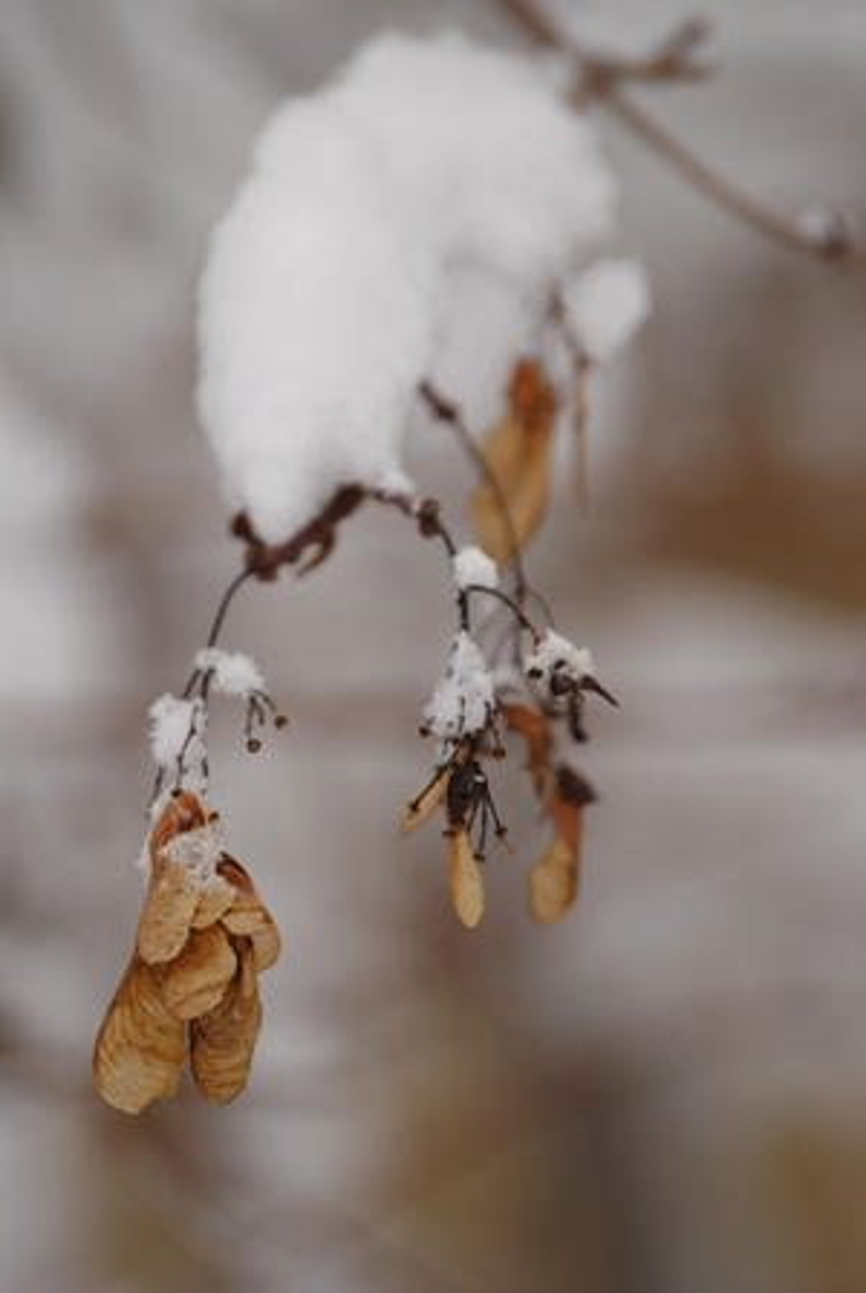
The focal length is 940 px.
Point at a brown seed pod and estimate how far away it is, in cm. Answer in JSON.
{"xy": [518, 466], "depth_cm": 13.6}
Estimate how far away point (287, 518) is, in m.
0.108
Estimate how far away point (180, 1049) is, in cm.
9.3
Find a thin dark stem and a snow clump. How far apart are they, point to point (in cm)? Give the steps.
Thin dark stem: at (483, 469), depth ≈ 12.6 cm
Snow clump: at (379, 258), depth ≈ 11.7 cm
Difference across the image ≈ 2.8 cm
Depth difference = 12.6 − 11.7 = 0.9 cm
Straight-line distance = √(difference across the image² + depth difference²) = √(2.8² + 0.9²) = 2.9 cm
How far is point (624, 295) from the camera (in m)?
0.141
